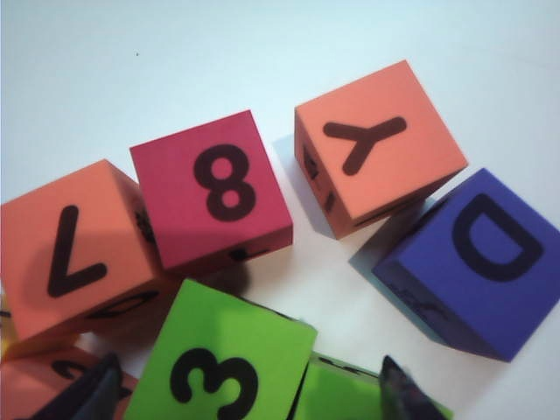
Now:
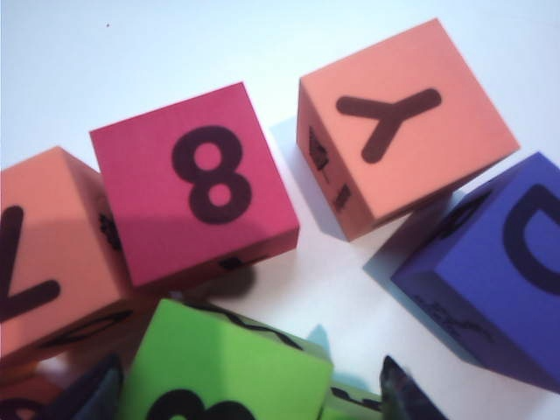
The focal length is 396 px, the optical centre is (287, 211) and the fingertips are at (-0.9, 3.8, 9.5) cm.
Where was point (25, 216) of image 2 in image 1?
[80, 213]
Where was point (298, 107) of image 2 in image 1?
[295, 129]
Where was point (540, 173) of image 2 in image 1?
[484, 185]
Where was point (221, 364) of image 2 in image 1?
[229, 329]
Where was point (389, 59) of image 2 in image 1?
[366, 93]
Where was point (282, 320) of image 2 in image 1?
[280, 304]
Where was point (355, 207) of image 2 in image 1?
[339, 211]
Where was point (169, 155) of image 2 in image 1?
[191, 167]
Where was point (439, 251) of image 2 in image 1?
[403, 246]
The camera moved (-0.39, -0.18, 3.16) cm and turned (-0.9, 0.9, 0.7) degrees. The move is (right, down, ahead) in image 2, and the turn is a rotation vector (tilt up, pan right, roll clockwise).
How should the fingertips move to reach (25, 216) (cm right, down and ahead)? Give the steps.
Match in image 1: (80, 213)
Lens distortion: small
Corrected for the turn = (80, 213) rotated by (0.9, -0.9, -0.7) degrees = (72, 209)
Shift in x = 72 - 25 = 47 px
Pixels from centre = 72 - 287 = -215 px
Depth = (focal length · move right - pixels from centre · move ahead) / shift = (396 · (-0.39) - (-215) · 3.16) / 47 = (-154.44 - (-679.4)) / 47 = 524.96 / 47 = 11.2 cm
Right of the camera = (x - centre x) · depth / focal length = (25 - 287) · 11.2 / 396 = -7.4 cm
Down from the camera = (y - centre y) · depth / focal length = (216 - 211) · 11.2 / 396 = 0.1 cm
Offset = (right, down, depth) - fingertips = (-7.4, 0.1, 11.2) - (-0.9, 3.8, 9.5) = (-6.5, -3.7, 1.7) cm
Would the fingertips close on that exact spot? no
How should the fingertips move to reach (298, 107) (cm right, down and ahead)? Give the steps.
Match in image 1: (295, 129)
Lens distortion: small, but there's too little parallax to triangulate reliably
Estimated depth ≈ 14.0 cm
Right of the camera = (x - centre x) · depth / focal length = (298 - 287) · 14.0 / 396 = 0.4 cm
Down from the camera = (y - centre y) · depth / focal length = (107 - 211) · 14.0 / 396 = -3.7 cm
Offset = (right, down, depth) - fingertips = (0.4, -3.7, 14.0) - (-0.9, 3.8, 9.5) = (1.3, -7.5, 4.5) cm
Would the fingertips close on that exact spot? no
